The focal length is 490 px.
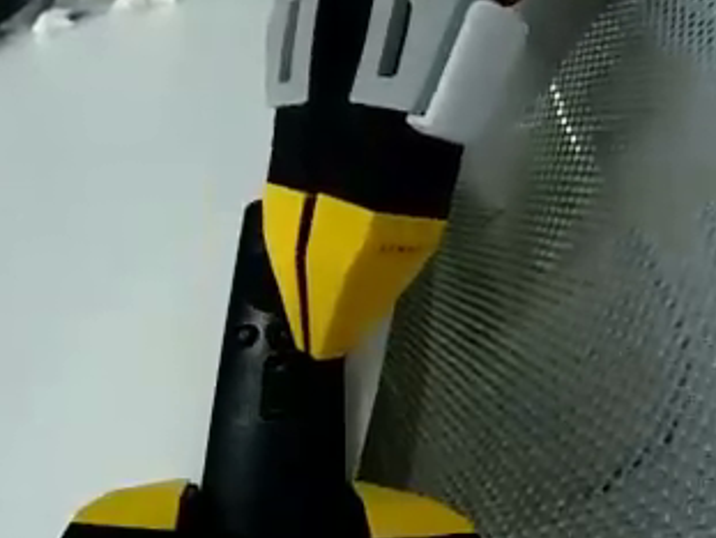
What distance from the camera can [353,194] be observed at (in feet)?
0.356

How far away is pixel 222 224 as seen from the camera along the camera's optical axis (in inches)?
7.96

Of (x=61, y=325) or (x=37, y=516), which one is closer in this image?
(x=37, y=516)

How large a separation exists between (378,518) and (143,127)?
9.64 inches

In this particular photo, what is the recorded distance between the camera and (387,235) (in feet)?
0.363

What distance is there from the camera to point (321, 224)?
0.118 m

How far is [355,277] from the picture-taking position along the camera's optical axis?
0.118m

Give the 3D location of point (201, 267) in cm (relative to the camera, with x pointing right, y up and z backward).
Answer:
(-6.1, 0.0, -18.5)

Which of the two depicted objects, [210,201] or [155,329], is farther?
[210,201]

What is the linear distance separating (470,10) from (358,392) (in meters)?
0.112

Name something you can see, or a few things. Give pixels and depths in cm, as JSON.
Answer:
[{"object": "black remote control", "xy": [256, 444], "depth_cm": 12.4}]

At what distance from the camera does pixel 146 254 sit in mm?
187

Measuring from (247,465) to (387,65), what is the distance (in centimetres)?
10.3

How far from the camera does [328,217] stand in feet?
0.378

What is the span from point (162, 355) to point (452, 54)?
13.1 cm

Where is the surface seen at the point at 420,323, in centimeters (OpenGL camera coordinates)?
(2.5, -2.1, -19.1)

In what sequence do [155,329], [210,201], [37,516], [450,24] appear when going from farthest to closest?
[210,201] > [155,329] > [37,516] > [450,24]

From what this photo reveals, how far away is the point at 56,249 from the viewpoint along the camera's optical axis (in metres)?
0.183
